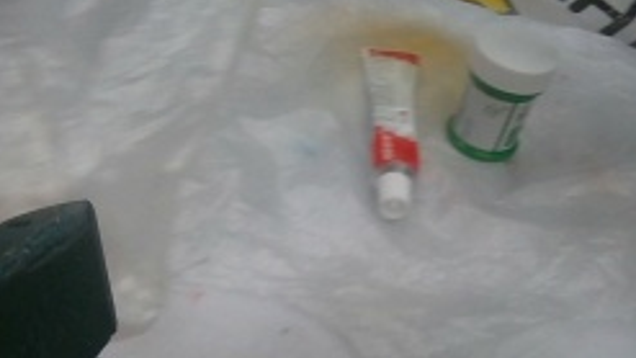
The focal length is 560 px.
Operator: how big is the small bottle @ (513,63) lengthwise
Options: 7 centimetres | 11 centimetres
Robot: 7 centimetres
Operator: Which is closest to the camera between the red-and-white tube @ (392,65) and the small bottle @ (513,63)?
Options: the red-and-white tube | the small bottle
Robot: the small bottle
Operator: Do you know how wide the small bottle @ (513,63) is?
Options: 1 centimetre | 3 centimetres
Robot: 3 centimetres
